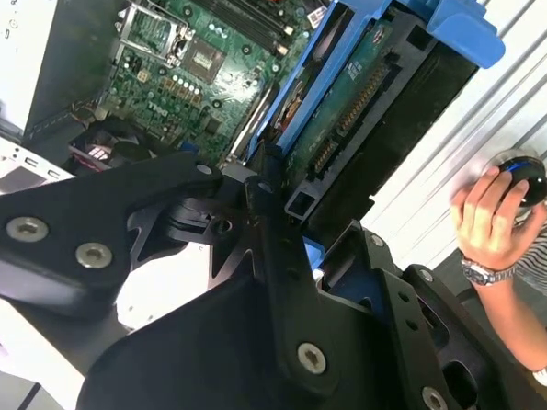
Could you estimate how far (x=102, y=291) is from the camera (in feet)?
0.217

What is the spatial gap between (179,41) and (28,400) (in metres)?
1.328

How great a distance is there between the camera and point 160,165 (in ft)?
0.342

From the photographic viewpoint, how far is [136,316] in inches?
27.37

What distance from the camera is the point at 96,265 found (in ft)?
0.224

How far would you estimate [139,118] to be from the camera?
1.533 feet

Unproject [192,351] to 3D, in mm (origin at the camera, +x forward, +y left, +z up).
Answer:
(66, 15, -26)

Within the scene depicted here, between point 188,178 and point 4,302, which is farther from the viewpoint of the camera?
point 188,178

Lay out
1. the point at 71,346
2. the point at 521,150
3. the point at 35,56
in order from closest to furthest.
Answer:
1. the point at 71,346
2. the point at 35,56
3. the point at 521,150

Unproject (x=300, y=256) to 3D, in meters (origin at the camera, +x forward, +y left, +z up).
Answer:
(0.092, -0.007, -0.013)

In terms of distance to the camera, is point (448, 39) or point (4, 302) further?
point (448, 39)

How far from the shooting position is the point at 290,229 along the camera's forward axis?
102 millimetres

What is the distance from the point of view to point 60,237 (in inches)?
2.74

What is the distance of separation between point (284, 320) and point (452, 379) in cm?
6.1

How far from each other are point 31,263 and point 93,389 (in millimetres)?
24

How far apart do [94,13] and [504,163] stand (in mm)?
493

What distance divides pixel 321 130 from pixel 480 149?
42.5 centimetres

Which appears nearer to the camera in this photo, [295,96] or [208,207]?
[208,207]

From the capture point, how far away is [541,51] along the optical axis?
0.403 meters

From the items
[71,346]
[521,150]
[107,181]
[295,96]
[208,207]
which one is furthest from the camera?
[521,150]

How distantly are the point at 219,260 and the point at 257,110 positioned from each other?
0.292 meters

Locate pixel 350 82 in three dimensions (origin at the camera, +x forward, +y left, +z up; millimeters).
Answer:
(125, -27, 42)

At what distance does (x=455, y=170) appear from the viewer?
1.603ft
